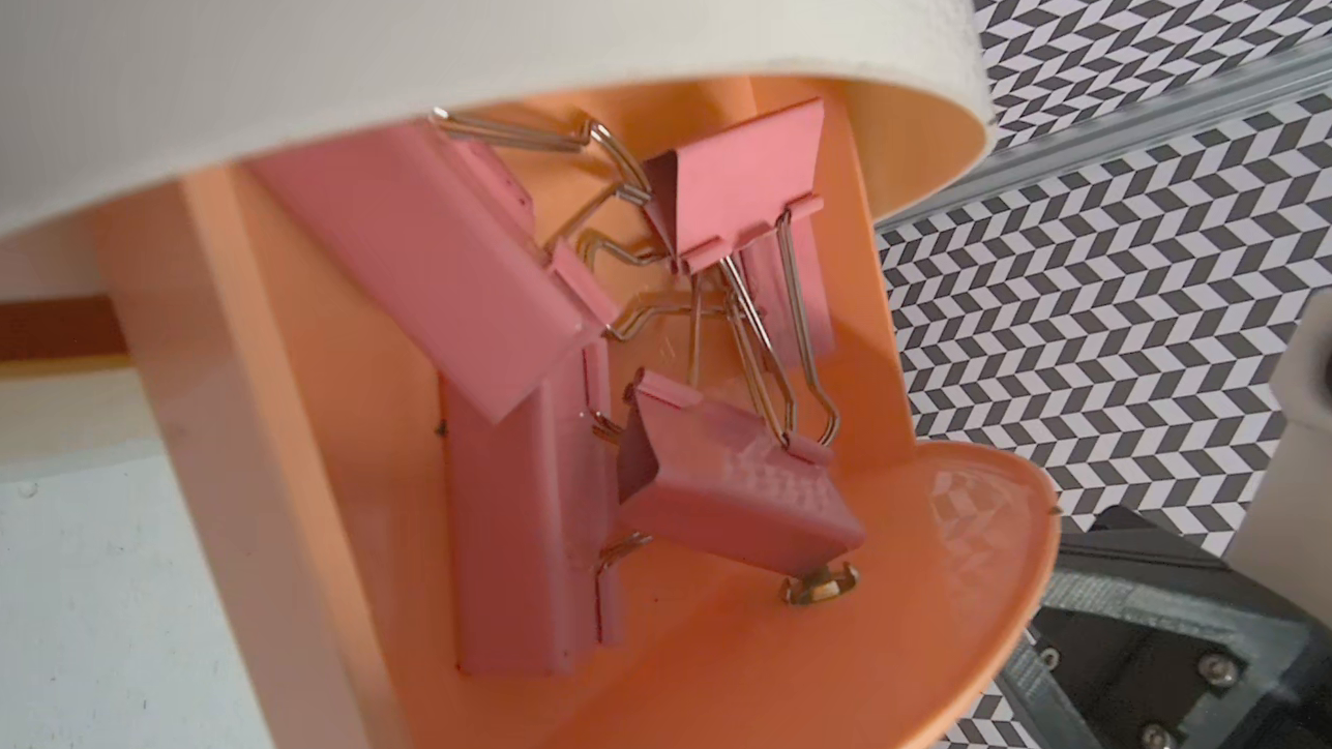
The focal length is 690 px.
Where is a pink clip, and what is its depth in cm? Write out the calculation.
Position in the image: (722, 492)
Opposite edges: (621, 444), (851, 512)
Span in pixels = √((851 - 621)² + (512 - 444)²) = 240 px
True span ≈ 4.8 cm
Distance = focal length × true span / span in pixels = 690 × 4.8 / 240 = 13.8 cm
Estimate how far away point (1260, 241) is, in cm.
65.3
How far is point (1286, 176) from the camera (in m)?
0.642
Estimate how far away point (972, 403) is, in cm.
80.0
